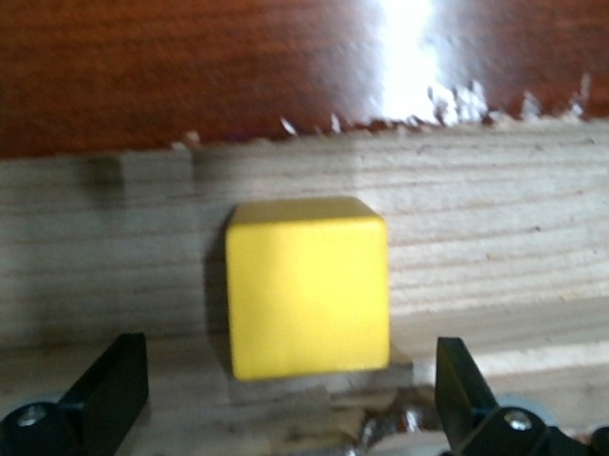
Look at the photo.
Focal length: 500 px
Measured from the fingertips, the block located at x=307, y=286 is 2.6 cm away.
